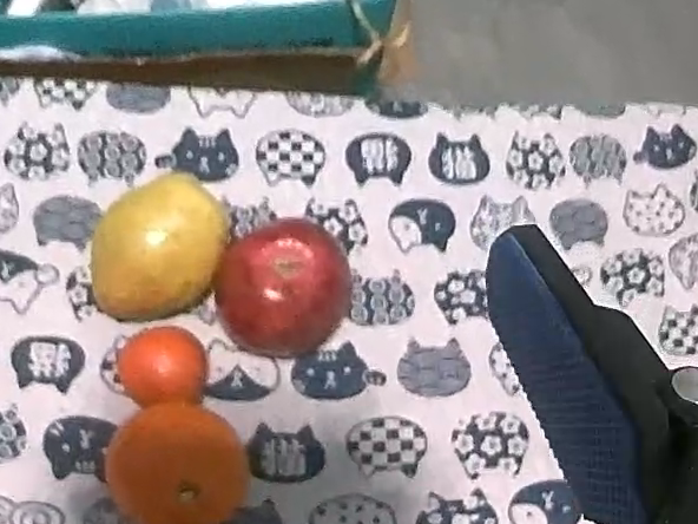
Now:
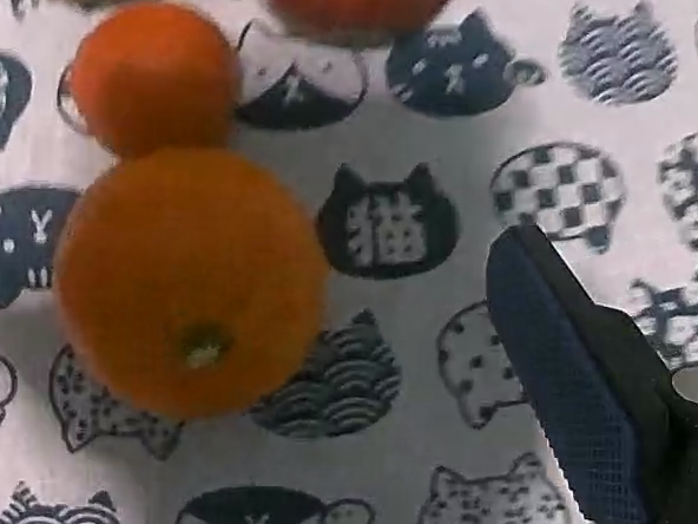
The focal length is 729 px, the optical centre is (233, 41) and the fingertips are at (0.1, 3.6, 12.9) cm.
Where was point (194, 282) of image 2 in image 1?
[187, 455]
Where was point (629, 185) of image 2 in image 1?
[431, 442]
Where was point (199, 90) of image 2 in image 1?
[185, 373]
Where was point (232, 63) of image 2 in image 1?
[204, 360]
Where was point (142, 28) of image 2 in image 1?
[155, 337]
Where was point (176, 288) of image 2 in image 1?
[177, 457]
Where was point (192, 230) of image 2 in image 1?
[185, 439]
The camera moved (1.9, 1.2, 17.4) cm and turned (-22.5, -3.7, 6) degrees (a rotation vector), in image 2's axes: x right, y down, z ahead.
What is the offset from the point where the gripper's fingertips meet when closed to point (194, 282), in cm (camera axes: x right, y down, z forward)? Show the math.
In image 1: (187, 455)
Lens distortion: too large to triangulate
Estimated depth ≈ 14.2 cm
Right of the camera ≈ -0.8 cm
Down from the camera ≈ 4.9 cm
Offset = (right, down, depth) − fingertips = (-0.8, 4.9, 14.2) − (0.1, 3.6, 12.9) = (-0.9, 1.3, 1.3) cm
Would the fingertips close on that exact spot? maybe
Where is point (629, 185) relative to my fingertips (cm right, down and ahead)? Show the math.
In image 1: (431, 442)
Lens distortion: large, but it has little effect on this depth
Without the rotation = (431, 442) rotated by (22.5, 3.7, -6) degrees = (480, 104)
Shift in x = 480 − 629 = -149 px
Pixels from centre = 480 − 233 = 247 px
Depth = (focal length × move right − pixels from centre × move ahead) / shift = (729 × 1.9 − 247 × 17.4) / (-149) = (1385.1 − 4297.8) / (-149) = -2912.7 / (-149) = 19.5 cm
Right of the camera ≈ 12.0 cm
Down from the camera ≈ 4.4 cm
Offset = (right, down, depth) − fingertips = (12.0, 4.4, 19.5) − (0.1, 3.6, 12.9) = (11.9, 0.8, 6.6) cm
Would the fingertips close on that exact spot? no
